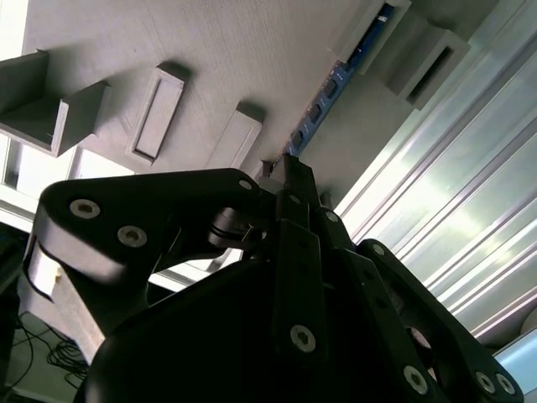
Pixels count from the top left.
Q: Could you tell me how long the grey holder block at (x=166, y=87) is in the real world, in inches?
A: 2.3 in
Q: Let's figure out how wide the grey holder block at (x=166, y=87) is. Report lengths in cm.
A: 1.8 cm
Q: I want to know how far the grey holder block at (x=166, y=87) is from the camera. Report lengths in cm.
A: 17.9 cm
